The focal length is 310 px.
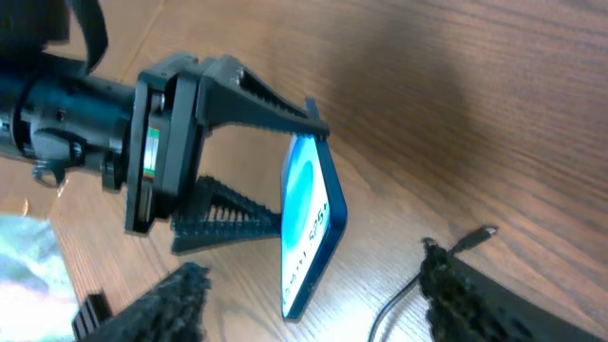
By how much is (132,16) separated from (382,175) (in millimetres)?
686

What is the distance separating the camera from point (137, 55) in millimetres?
711

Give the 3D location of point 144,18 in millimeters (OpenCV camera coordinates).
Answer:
(-358, -346, 700)

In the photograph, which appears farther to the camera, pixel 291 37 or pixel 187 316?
pixel 291 37

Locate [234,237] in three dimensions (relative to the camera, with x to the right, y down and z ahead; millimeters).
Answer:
(-44, 45, 205)

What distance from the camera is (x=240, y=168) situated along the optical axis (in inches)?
16.55

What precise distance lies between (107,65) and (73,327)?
1.758 feet

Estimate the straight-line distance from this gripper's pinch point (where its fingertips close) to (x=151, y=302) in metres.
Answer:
0.043

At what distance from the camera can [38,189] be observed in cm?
71.3

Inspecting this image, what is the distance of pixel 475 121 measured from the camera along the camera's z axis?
275 millimetres

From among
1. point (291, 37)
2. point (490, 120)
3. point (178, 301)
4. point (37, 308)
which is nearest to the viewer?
point (178, 301)

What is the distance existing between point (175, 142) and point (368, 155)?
0.218 meters

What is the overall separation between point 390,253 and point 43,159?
26.3 centimetres

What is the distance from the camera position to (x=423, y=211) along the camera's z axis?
0.278 meters

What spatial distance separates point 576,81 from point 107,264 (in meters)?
0.673

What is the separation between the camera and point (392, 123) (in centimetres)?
31.7

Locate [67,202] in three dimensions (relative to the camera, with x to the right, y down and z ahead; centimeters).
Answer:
(-53.2, 7.6, 69.7)

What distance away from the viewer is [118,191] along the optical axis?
171 mm

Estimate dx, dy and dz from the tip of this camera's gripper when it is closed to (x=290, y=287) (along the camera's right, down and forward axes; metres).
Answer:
(-0.005, 0.023, 0.057)

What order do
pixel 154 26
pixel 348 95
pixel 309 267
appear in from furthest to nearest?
pixel 154 26, pixel 348 95, pixel 309 267

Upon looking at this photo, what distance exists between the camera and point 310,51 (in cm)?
41.0

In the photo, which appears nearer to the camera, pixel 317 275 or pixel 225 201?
pixel 317 275

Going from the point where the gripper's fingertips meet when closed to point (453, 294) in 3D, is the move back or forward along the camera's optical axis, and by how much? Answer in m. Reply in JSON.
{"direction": "back", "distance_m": 0.020}

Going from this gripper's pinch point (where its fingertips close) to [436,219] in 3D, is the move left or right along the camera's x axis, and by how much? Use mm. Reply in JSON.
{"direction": "right", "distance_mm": 119}

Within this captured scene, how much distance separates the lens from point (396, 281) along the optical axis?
274 millimetres

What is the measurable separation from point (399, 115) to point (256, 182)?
7.53 inches

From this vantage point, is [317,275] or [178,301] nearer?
[178,301]
